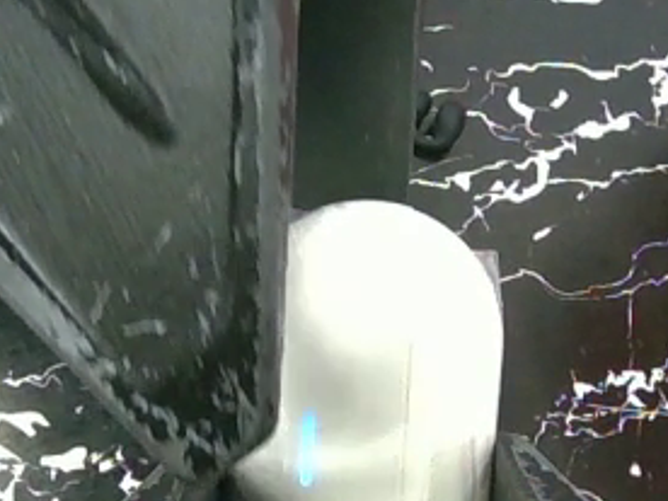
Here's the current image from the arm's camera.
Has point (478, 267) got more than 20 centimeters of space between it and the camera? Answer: no
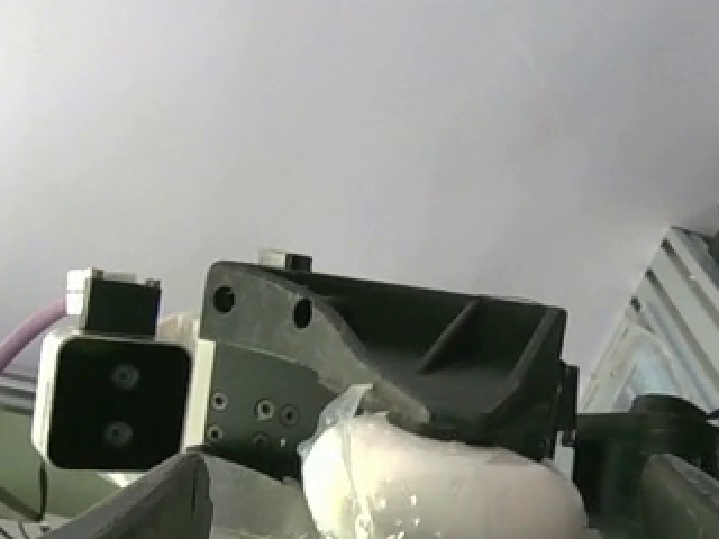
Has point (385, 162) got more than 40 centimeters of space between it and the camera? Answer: yes
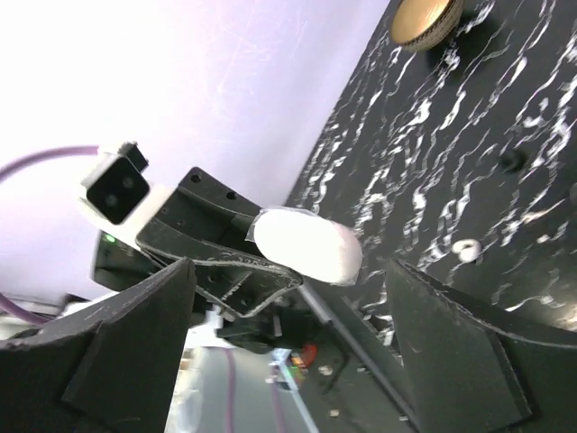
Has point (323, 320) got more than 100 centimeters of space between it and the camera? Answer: no
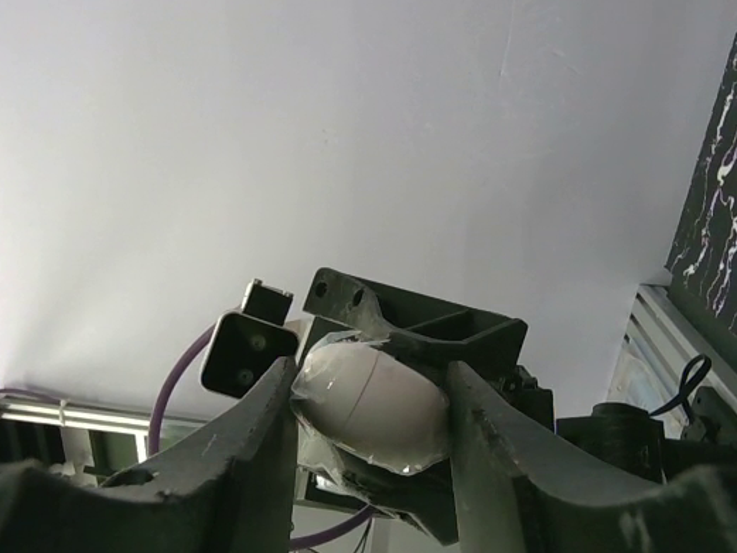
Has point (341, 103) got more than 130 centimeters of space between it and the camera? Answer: no
